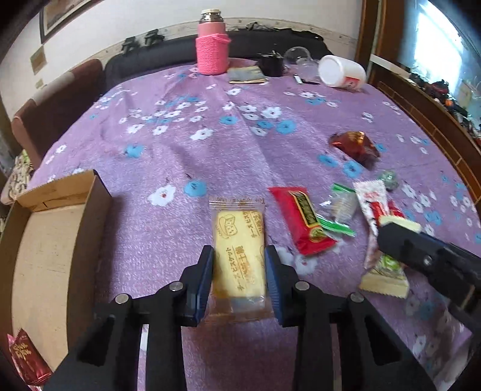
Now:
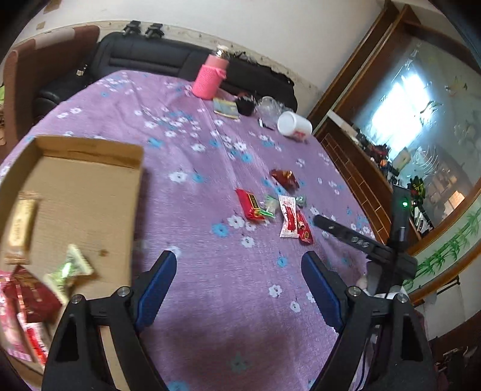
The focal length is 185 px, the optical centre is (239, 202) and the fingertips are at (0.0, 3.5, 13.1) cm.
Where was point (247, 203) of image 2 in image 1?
[295, 215]
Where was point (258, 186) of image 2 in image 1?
[313, 170]
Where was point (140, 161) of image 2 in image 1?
[89, 192]
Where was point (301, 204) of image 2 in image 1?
[392, 186]
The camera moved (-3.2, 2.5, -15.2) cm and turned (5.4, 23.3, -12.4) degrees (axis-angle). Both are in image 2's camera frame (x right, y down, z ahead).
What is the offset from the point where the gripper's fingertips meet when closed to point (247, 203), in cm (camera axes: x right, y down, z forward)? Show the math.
Same point in image 1: (295, 215)
Lens distortion: small
With the camera's turn undone = (295, 215) rotated by (-5.4, -23.3, 12.4) degrees = (213, 235)
Shift in x = 213 - 247 = -34 px
Pixels from centre = 213 - 239 = -26 px
Depth = (focal length * move right - pixels from centre * move ahead) / shift = (185 * (-3.2) - (-26) * (-15.2)) / (-34) = (-592 - 395.2) / (-34) = -987.2 / (-34) = 29.0 cm
Right of the camera = (x - centre x) * depth / focal length = (247 - 239) * 29.0 / 185 = 1.3 cm
Down from the camera = (y - centre y) * depth / focal length = (203 - 202) * 29.0 / 185 = 0.2 cm
Offset = (right, down, depth) - fingertips = (1.3, 0.2, 29.0) - (0.0, 3.5, 13.1) = (1.3, -3.3, 15.9) cm
Between the fingers? no
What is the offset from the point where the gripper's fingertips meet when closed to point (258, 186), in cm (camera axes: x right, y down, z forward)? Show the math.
Same point in image 1: (313, 170)
Lens distortion: too large to triangulate
Depth ~ 35.0 cm
Right of the camera = (x - centre x) * depth / focal length = (258 - 239) * 35.0 / 185 = 3.6 cm
Down from the camera = (y - centre y) * depth / focal length = (186 - 202) * 35.0 / 185 = -3.0 cm
Offset = (right, down, depth) - fingertips = (3.6, -3.0, 35.0) - (0.0, 3.5, 13.1) = (3.6, -6.5, 21.9) cm
Between the fingers? no
